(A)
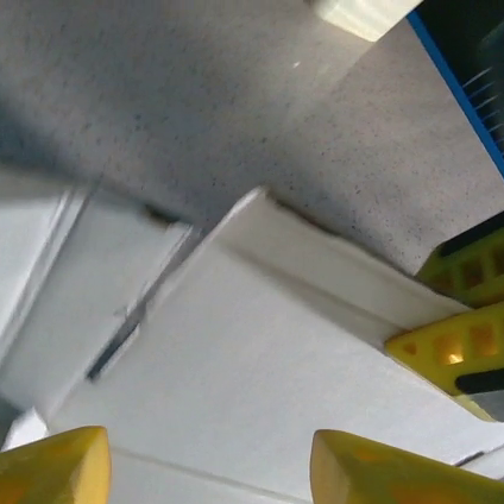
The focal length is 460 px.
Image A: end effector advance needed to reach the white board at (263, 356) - 7 cm
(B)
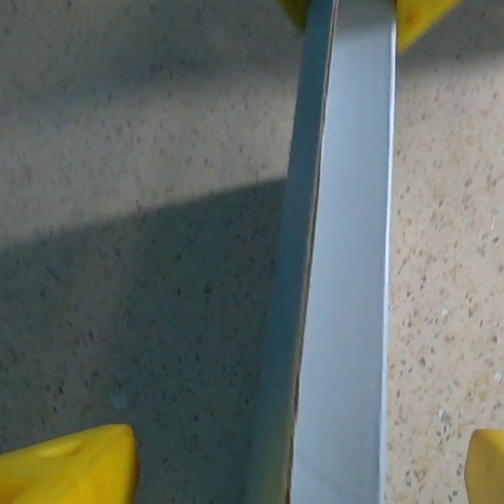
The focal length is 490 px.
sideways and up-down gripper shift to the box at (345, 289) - right by 1 cm, then up by 2 cm
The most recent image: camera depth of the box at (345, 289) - 12 cm
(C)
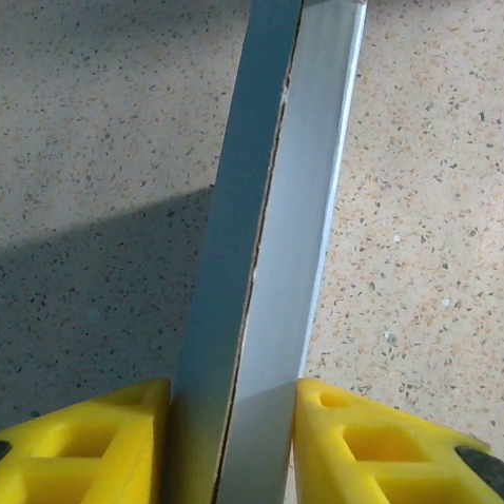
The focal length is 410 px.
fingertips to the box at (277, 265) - right by 1 cm, then up by 3 cm, then forward by 1 cm
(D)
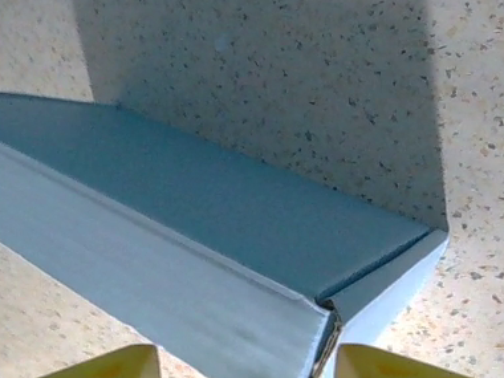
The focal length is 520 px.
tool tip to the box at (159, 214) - 6 cm
